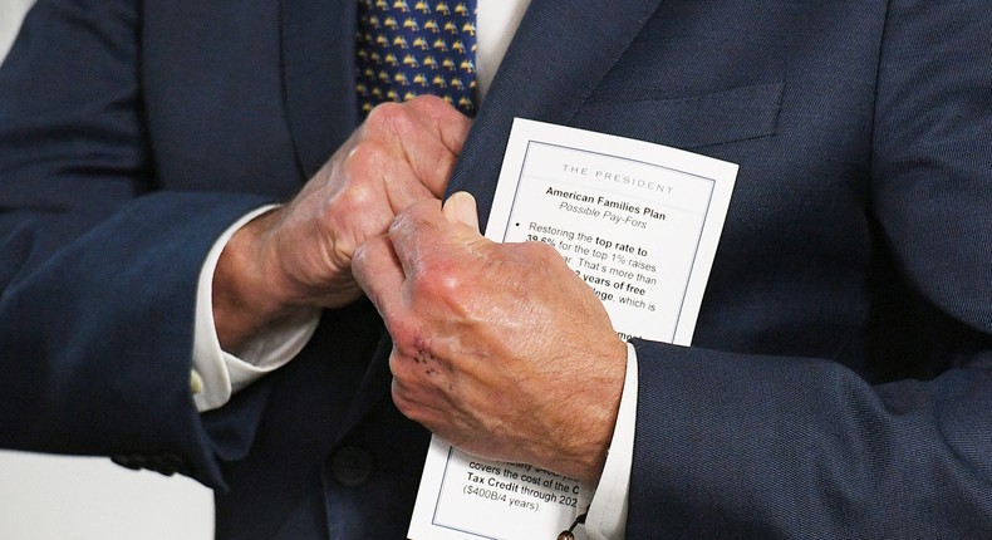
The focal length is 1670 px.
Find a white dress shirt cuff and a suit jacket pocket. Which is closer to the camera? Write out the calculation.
White dress shirt cuff: pixel (258, 349), depth: about 88.2 cm
Suit jacket pocket: pixel (687, 117), depth: about 78.1 cm
Comparison: 78.1 < 88.2
Closer: suit jacket pocket
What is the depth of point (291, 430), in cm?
89.0
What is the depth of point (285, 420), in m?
0.891
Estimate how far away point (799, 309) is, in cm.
81.4
